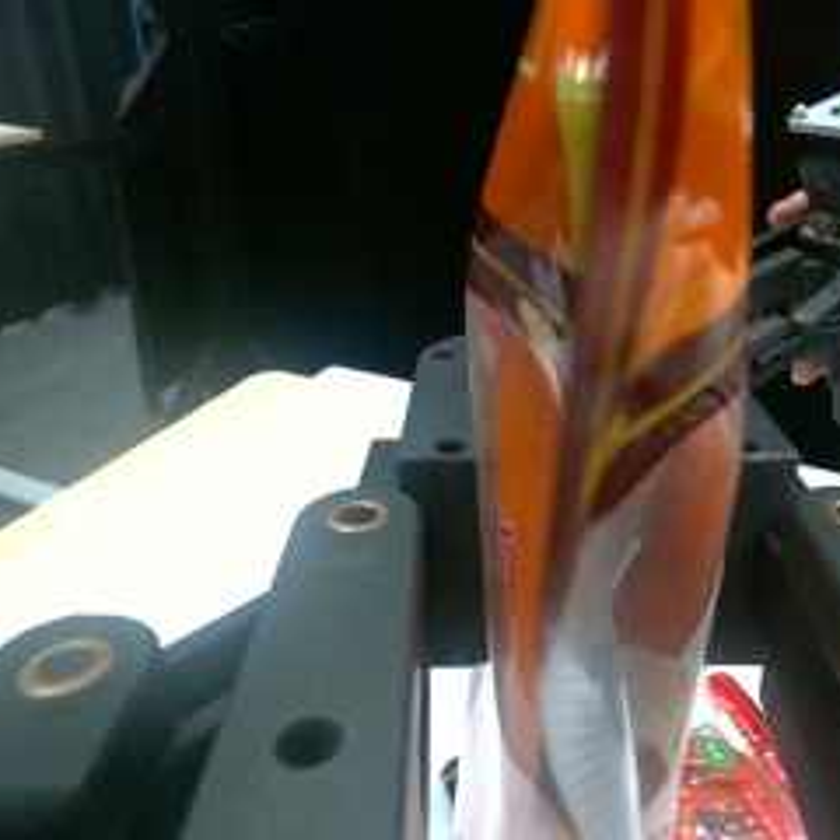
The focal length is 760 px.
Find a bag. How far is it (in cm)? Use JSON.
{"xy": [610, 351], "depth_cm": 6.0}
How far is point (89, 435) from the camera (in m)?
1.790
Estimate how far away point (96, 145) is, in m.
1.229
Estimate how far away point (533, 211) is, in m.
0.060
